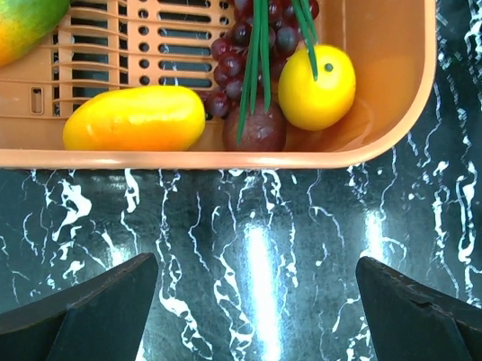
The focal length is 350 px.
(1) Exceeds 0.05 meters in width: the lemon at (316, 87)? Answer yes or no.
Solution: Yes
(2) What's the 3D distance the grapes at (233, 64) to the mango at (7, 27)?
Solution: 0.170 meters
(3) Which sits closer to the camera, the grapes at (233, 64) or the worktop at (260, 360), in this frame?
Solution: The grapes
